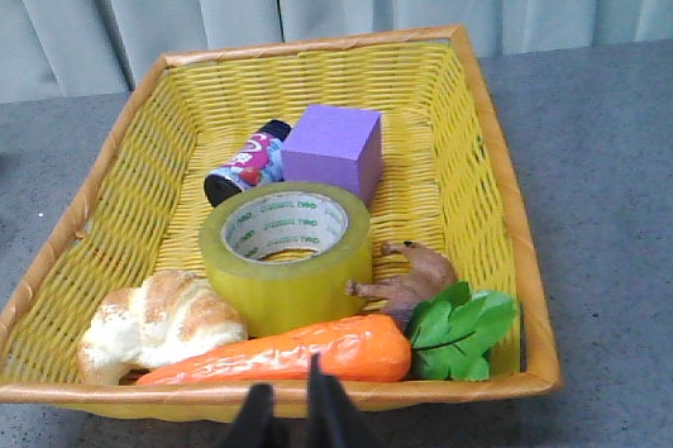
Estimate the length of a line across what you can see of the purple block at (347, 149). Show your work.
Real span: about 7.5 cm
Edges: (290, 133), (381, 160)
Apparent span = sqrt((381 - 290)^2 + (160 - 133)^2) = 95 px
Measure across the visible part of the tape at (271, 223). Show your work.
Real span: about 10.1 cm
Edges: (206, 274), (368, 235)
Apparent span = sqrt((368 - 206)^2 + (274 - 235)^2) = 167 px
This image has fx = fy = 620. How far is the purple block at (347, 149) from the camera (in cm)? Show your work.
Depth = focal length * real span / apparent span = 620 * 7.5 / 95 = 48.9 cm
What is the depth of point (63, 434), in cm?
36.2
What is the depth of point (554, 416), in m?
0.328
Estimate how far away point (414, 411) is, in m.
0.342
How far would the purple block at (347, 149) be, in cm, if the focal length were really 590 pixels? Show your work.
Depth = focal length * real span / apparent span = 590 * 7.5 / 95 = 46.6 cm
